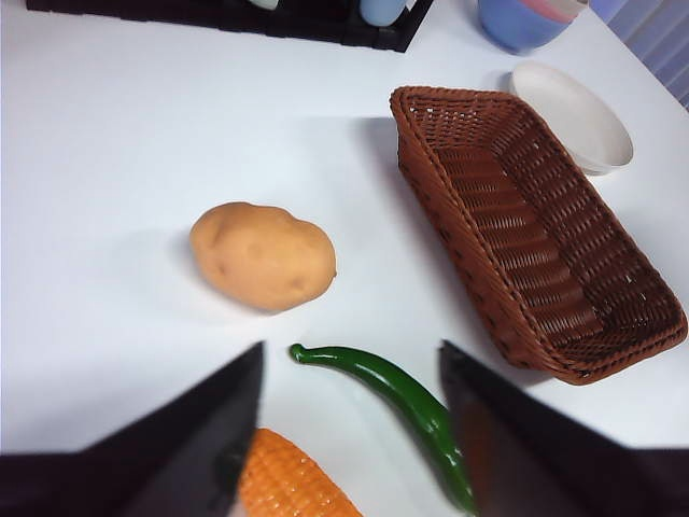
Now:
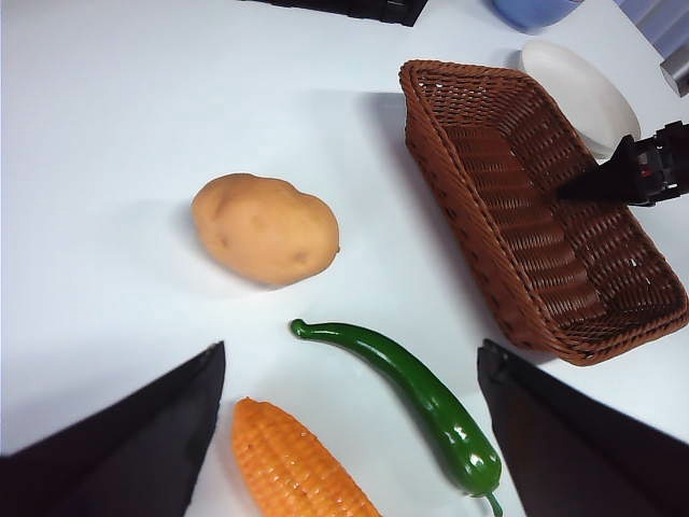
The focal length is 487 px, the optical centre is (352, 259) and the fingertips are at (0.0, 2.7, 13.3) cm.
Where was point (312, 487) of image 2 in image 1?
[313, 513]
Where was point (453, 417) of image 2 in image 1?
[453, 438]
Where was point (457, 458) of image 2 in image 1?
[458, 480]
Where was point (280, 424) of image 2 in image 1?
[280, 451]
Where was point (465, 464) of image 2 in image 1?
[467, 486]
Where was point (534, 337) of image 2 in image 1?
[530, 357]
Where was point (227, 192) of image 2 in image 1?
[225, 220]
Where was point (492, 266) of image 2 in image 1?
[486, 286]
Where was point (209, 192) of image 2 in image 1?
[207, 220]
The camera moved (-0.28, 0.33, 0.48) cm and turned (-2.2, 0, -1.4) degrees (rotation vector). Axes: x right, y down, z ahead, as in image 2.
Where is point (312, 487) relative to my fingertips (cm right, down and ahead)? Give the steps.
Same point in image 1: (313, 513)
Lens distortion: small
Without the rotation = (313, 513) rotated by (2.2, 0, 1.4) degrees = (308, 489)
Parallax in x = 308 - 312 = -4 px, too small to triangulate
Depth ≈ 22.7 cm
Right of the camera = (x - centre x) · depth / focal length = (312 - 352) · 22.7 / 487 = -1.9 cm
Down from the camera = (y - centre y) · depth / focal length = (487 - 259) · 22.7 / 487 = 10.6 cm
From the fingertips = (right, down, depth) - fingertips = (-1.9, 10.6, 22.7) - (0.0, 2.7, 13.3) = (-1.9, 7.9, 9.4) cm
Between the fingers? no
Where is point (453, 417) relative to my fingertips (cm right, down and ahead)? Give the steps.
Same point in image 1: (453, 438)
Lens distortion: small
Without the rotation = (453, 438) rotated by (2.2, 0, 1.4) degrees = (448, 419)
Parallax in x = 448 - 453 = -5 px, too small to triangulate
Depth ≈ 29.9 cm
Right of the camera = (x - centre x) · depth / focal length = (453 - 352) · 29.9 / 487 = 6.2 cm
Down from the camera = (y - centre y) · depth / focal length = (417 - 259) · 29.9 / 487 = 9.7 cm
From the fingertips = (right, down, depth) - fingertips = (6.2, 9.7, 29.9) - (0.0, 2.7, 13.3) = (6.2, 7.0, 16.6) cm
Between the fingers? no
